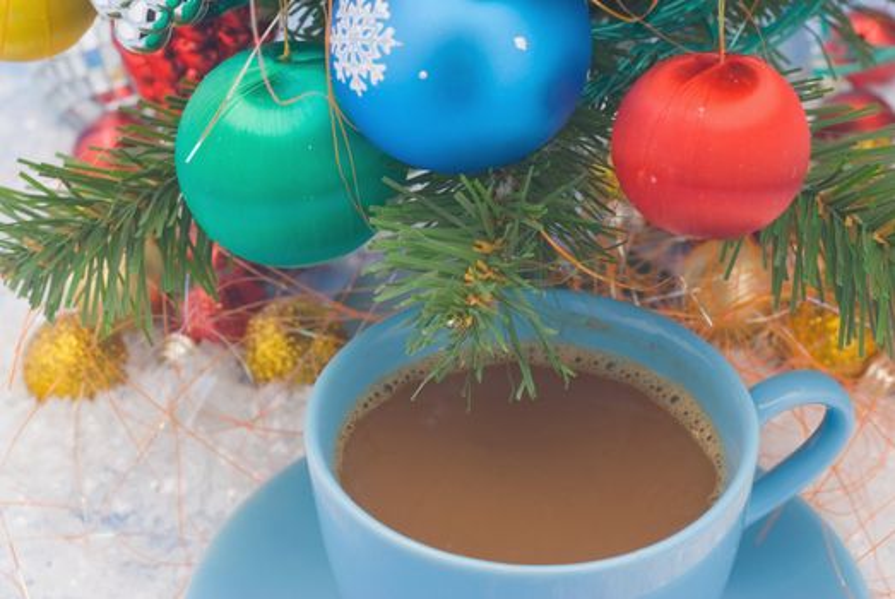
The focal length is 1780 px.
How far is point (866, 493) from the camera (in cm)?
49.3
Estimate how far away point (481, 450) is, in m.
0.42
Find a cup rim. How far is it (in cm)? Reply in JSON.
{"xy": [579, 567], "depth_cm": 36.0}
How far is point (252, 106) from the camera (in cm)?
36.3
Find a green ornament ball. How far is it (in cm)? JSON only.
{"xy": [278, 163], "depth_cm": 36.3}
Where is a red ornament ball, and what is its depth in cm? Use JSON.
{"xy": [711, 144], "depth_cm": 33.8}
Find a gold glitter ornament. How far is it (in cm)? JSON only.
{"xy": [72, 361], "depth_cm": 51.0}
